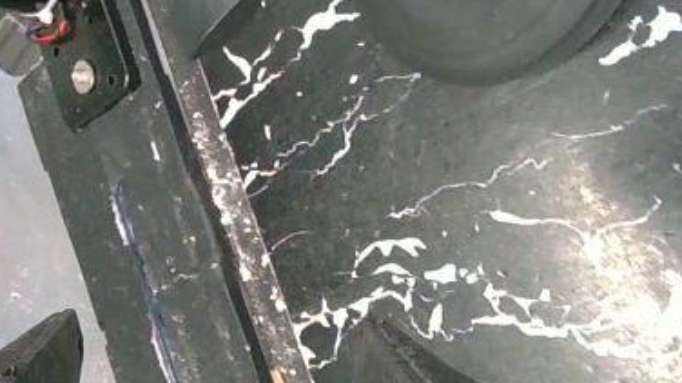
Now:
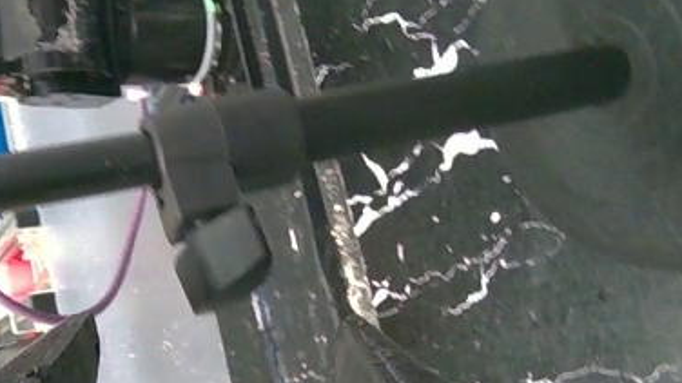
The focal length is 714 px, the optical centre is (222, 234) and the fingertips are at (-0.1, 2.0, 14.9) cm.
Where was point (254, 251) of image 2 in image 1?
out of view
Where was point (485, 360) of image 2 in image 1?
[353, 207]
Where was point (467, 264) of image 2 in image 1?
[330, 126]
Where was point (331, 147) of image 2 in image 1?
out of view
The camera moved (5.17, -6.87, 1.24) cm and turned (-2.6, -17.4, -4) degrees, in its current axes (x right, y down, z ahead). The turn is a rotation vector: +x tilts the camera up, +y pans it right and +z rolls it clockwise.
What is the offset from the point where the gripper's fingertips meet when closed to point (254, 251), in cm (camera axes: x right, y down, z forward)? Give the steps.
Match in image 1: out of view, so can't triangulate
Estimated depth ≈ 14.2 cm
Right of the camera = (x - centre x) * depth / focal length = (254 - 222) * 14.2 / 714 = 0.6 cm
Down from the camera = (y - centre y) * depth / focal length = (251 - 234) * 14.2 / 714 = 0.3 cm
From the fingertips = (right, down, depth) - fingertips = (0.6, 0.3, 14.2) - (-0.1, 2.0, 14.9) = (0.7, -1.7, -0.7) cm
Between the fingers? maybe
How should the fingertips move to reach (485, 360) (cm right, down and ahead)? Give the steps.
Match in image 1: (353, 207)
Lens distortion: small
Without the rotation = (353, 207) rotated by (2.6, 17.4, 4) degrees = (602, 188)
Parallax in y = 188 - 360 = -172 px
Pixels from centre = 188 - 234 = -46 px
Depth = (focal length * move down - pixels from centre * move ahead) / parallax = (714 * (-6.87) - (-46) * 1.24) / (-172) = (-4905.18 - (-57.04)) / (-172) = -4848.14 / (-172) = 28.2 cm
Right of the camera = (x - centre x) * depth / focal length = (485 - 222) * 28.2 / 714 = 10.4 cm
Down from the camera = (y - centre y) * depth / focal length = (360 - 234) * 28.2 / 714 = 5.0 cm
From the fingertips = (right, down, depth) - fingertips = (10.4, 5.0, 28.2) - (-0.1, 2.0, 14.9) = (10.5, 3.0, 13.3) cm
Between the fingers? no
